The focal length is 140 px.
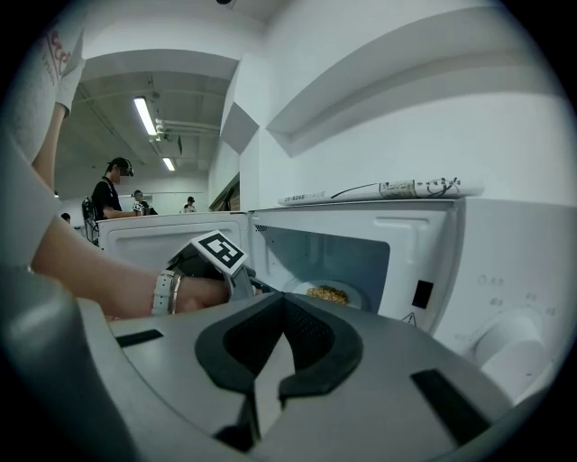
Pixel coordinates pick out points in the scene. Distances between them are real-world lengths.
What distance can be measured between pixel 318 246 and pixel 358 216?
372 millimetres

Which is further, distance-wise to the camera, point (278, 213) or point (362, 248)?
point (362, 248)

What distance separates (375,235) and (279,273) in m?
0.330

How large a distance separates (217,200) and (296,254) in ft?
10.739

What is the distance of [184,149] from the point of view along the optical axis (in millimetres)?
3135

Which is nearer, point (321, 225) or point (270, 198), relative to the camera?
point (321, 225)

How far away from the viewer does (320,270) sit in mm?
479

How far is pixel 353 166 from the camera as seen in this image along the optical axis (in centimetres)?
44.3

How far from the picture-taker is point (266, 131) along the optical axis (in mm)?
640

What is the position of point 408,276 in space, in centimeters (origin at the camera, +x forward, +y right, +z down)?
(8.3, 9.3, 3.8)

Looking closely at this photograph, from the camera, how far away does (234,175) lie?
52.08 inches

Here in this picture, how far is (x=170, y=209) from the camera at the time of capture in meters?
4.233

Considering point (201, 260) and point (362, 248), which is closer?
point (201, 260)

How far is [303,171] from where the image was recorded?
0.665 meters

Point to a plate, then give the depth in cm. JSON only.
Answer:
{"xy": [325, 295], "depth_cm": 28.7}

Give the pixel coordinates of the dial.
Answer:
[510,343]

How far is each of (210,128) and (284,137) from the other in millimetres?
2604

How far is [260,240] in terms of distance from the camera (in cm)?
33.5

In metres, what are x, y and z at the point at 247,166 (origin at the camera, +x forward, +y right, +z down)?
(0.807, -0.265, -0.394)
